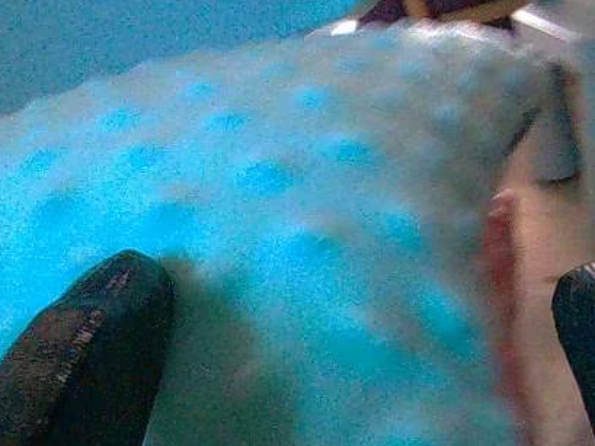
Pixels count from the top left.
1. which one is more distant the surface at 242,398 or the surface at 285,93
the surface at 285,93
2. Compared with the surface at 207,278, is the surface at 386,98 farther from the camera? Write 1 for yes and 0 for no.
1
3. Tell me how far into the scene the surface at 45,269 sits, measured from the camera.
11.5 cm
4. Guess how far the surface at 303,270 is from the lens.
10.1 cm
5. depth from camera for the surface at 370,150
13.0 cm
